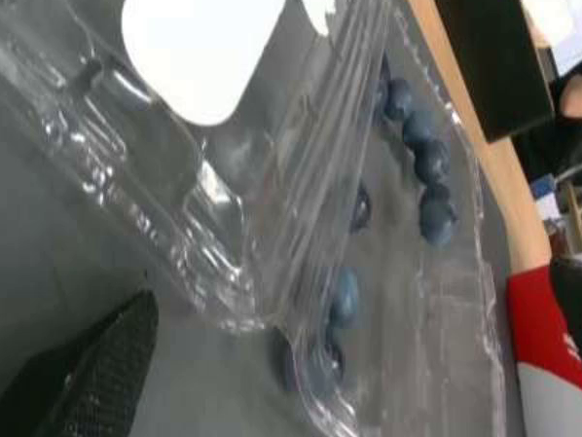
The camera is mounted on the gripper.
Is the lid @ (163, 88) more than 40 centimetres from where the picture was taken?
No.
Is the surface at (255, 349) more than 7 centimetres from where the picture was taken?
Yes.
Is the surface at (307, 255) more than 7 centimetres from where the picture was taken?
Yes.
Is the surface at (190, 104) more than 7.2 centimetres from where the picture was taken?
Yes.
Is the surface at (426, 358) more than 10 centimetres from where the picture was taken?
Yes.
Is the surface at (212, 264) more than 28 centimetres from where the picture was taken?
No.
